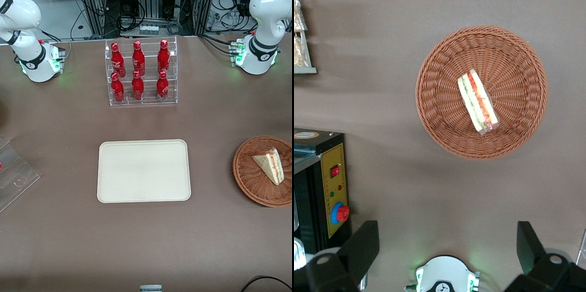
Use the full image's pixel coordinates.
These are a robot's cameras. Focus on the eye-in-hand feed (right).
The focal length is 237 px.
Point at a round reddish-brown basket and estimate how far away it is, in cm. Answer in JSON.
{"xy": [440, 121], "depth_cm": 58.7}
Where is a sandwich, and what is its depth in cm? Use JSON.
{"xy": [477, 101], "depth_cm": 49.2}
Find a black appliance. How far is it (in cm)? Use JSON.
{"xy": [328, 188], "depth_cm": 58.0}
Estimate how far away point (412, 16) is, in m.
0.532
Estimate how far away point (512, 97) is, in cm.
56.3
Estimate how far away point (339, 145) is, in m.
0.608
